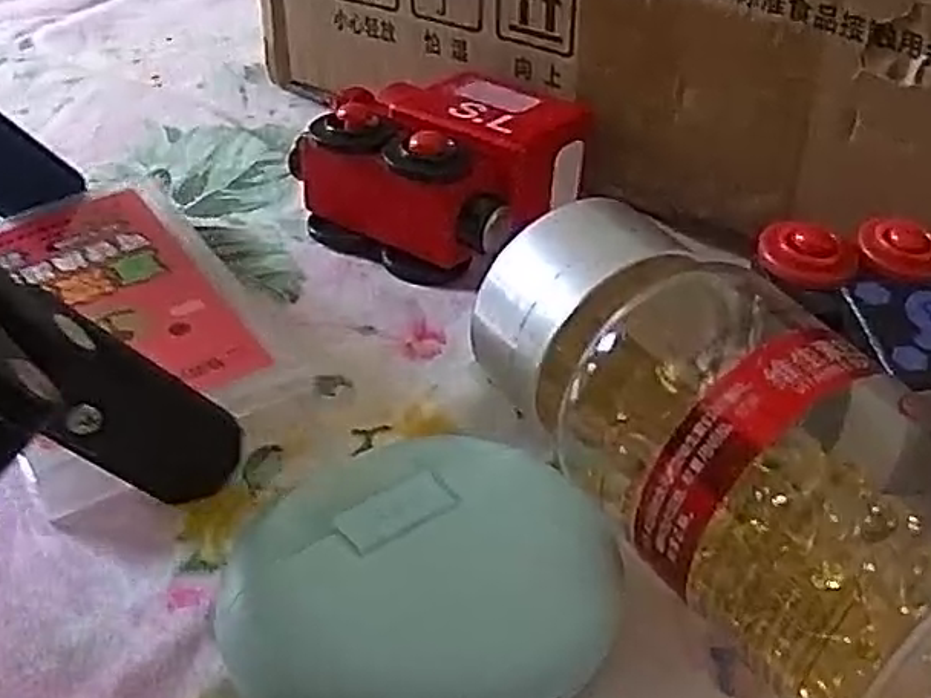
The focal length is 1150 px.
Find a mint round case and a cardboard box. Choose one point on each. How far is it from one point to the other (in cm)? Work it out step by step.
Mint round case: pixel (420, 614), depth ≈ 15.0 cm
Cardboard box: pixel (862, 101), depth ≈ 20.4 cm
Gap across the image ≈ 12.7 cm
Depth gap = 20.4 - 15.0 = 5.4 cm
Distance = √(gap across the image² + depth gap²) = √(12.7² + 5.4²) = 13.8 cm
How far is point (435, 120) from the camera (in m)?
0.230
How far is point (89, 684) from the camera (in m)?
0.164
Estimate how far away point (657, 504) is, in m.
0.156
